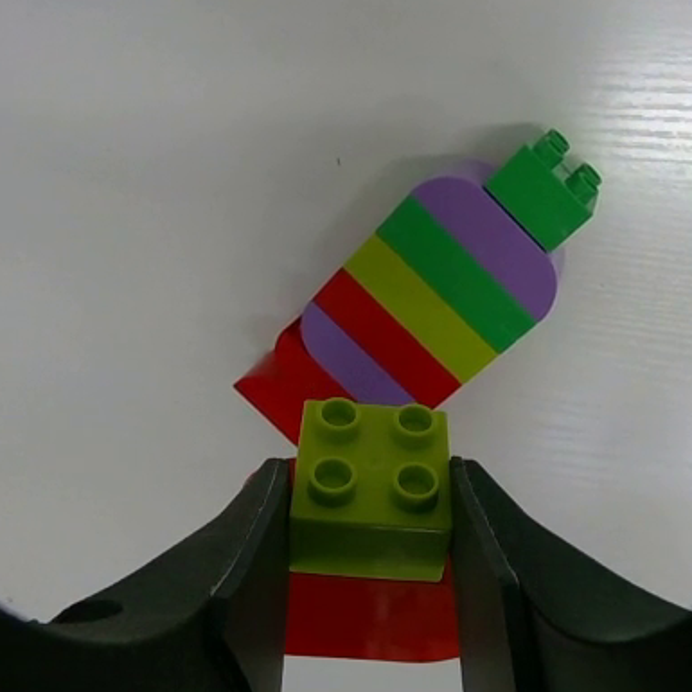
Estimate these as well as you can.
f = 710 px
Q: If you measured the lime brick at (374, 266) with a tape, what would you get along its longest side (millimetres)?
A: 63
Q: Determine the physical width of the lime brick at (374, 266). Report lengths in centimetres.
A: 1.7
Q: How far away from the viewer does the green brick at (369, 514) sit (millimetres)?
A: 138
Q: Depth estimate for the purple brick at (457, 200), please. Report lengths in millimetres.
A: 237
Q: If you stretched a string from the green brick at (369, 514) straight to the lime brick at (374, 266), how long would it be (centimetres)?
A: 13.6
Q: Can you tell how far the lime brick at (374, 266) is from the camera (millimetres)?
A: 257
